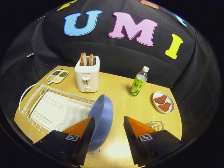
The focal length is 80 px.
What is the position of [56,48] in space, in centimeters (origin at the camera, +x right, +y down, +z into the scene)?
(-49.0, -38.1, 47.5)

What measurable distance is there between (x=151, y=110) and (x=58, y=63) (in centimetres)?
90.5

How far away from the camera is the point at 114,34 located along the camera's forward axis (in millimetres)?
422

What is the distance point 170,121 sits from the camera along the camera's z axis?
1.018 feet

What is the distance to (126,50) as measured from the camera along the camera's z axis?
0.509 meters

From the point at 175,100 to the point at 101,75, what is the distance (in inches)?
37.16

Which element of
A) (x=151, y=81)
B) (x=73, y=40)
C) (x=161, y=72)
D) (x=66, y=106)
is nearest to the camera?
(x=66, y=106)

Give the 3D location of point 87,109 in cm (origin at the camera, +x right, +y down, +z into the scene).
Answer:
(-11.4, 13.7, 32.1)

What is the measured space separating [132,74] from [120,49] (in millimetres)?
277

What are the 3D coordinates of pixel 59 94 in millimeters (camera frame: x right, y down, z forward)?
(-293, 68, 350)

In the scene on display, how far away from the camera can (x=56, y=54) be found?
52.5cm

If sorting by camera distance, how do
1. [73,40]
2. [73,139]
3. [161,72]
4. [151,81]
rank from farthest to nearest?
[151,81]
[161,72]
[73,40]
[73,139]

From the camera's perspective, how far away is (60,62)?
0.600 m

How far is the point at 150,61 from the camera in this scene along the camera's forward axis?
0.557m

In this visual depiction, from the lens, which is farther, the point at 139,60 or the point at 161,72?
the point at 161,72

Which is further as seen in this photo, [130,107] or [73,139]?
[130,107]

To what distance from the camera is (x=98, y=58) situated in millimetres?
440

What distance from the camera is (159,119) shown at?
32.7 centimetres

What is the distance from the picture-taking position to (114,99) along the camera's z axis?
0.416 metres

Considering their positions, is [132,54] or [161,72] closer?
[132,54]

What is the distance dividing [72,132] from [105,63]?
1.943 feet

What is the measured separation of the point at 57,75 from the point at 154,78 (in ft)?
2.784

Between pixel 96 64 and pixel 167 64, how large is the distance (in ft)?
2.081
